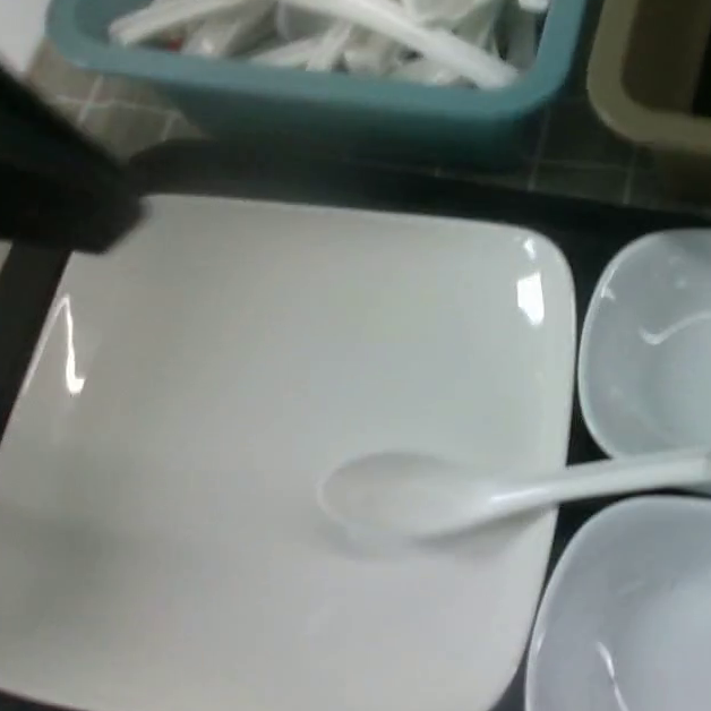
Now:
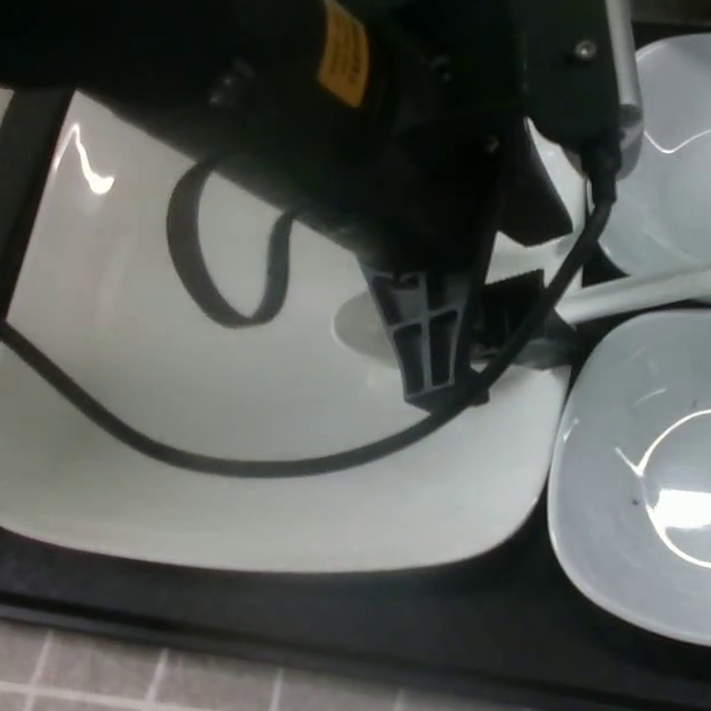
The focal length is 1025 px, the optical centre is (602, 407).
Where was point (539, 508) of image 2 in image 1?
[517, 683]
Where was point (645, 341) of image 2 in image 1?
[628, 528]
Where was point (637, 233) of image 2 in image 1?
[624, 414]
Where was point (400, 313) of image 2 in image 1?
moved
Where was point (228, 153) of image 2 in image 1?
moved
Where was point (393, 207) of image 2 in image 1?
moved
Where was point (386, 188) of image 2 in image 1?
moved
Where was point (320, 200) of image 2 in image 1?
moved
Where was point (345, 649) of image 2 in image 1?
out of view
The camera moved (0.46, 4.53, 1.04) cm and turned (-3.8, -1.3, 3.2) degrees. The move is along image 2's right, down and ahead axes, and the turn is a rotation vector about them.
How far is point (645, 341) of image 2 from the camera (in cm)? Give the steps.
Match in image 1: (628, 528)
Lens distortion: small
With the camera's turn undone = (628, 528) rotated by (3.8, 1.3, -3.2) degrees = (656, 457)
Parallax in y = 457 - 341 = 116 px
Pixels from centre = 457 - 407 = 50 px
Depth = (focal length × move down - pixels from centre × move ahead) / parallax = (1025 × 4.53 - 50 × 1.04) / 116 = (4643.25 - 52) / 116 = 4591.25 / 116 = 39.6 cm
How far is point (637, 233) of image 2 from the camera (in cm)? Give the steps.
Match in image 1: (624, 414)
Lens distortion: small
With the camera's turn undone = (624, 414) rotated by (3.8, 1.3, -3.2) degrees = (646, 344)
Parallax in y = 344 - 233 = 111 px
Pixels from centre = 344 - 407 = -63 px
Depth = (focal length × move down - pixels from centre × move ahead) / parallax = (1025 × 4.53 - (-63) × 1.04) / 111 = (4643.25 - (-65.52)) / 111 = 4708.77 / 111 = 42.4 cm
